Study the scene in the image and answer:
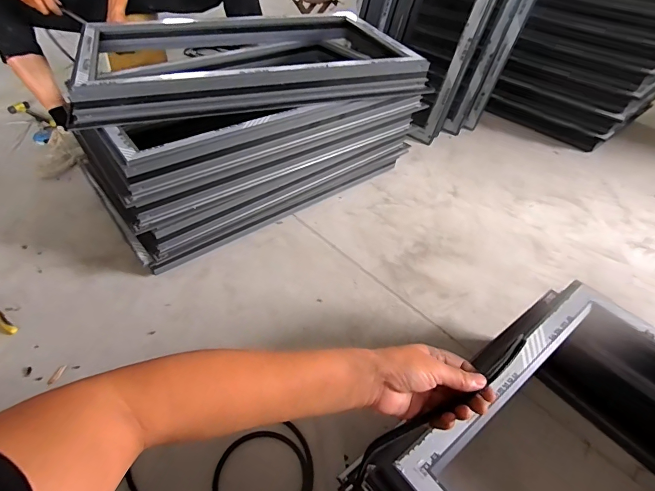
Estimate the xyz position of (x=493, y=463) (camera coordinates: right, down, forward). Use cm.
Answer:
(28.3, 37.5, 68.1)

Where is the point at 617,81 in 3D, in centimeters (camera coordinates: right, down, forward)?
(100.6, -57.3, 142.4)

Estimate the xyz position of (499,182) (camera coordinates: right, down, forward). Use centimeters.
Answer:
(58.0, -21.3, 134.9)

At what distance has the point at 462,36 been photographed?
1.317m

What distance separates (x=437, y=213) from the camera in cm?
121.6

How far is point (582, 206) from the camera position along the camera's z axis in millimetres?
1282

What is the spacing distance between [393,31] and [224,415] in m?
1.801

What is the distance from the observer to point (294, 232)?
1.070m

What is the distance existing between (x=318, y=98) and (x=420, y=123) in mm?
654

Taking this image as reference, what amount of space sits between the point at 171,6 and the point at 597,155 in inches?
65.70

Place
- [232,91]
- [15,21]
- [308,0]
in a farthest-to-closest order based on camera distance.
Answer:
[308,0] > [15,21] > [232,91]

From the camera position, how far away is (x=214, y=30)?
1.206 m

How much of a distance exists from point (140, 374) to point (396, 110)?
1.040m

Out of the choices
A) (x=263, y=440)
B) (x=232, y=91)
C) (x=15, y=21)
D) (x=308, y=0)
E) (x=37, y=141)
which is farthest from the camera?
(x=308, y=0)

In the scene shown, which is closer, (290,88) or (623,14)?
(290,88)

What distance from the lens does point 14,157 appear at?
1.205 m

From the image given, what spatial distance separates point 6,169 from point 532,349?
5.088 feet

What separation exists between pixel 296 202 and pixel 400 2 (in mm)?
1117

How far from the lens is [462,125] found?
1604mm

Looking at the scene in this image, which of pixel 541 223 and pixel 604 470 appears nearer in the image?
pixel 604 470

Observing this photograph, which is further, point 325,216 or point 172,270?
point 325,216

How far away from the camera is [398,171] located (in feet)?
4.394

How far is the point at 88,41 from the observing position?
929mm
